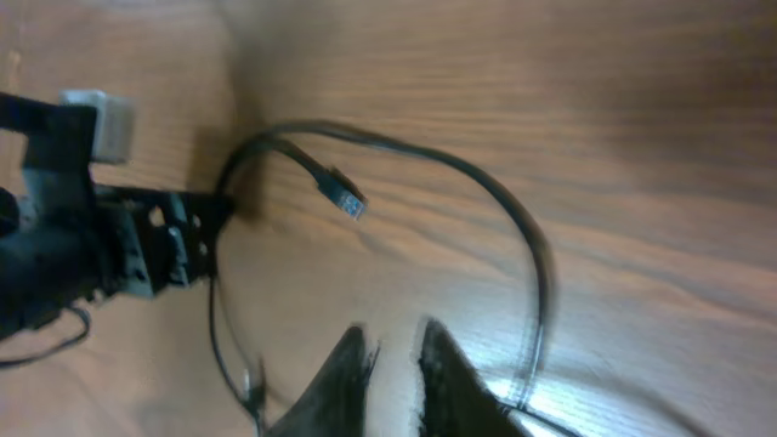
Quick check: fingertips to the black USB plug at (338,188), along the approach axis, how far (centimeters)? 18.5
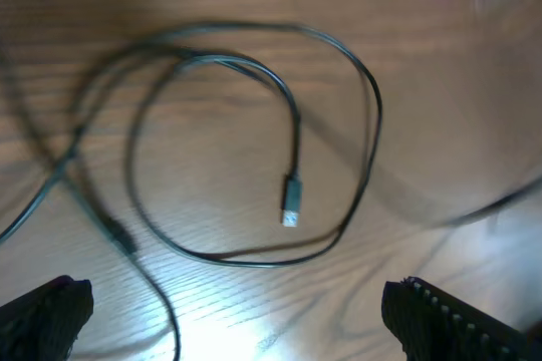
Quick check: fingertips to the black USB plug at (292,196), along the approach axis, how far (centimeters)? 18.0
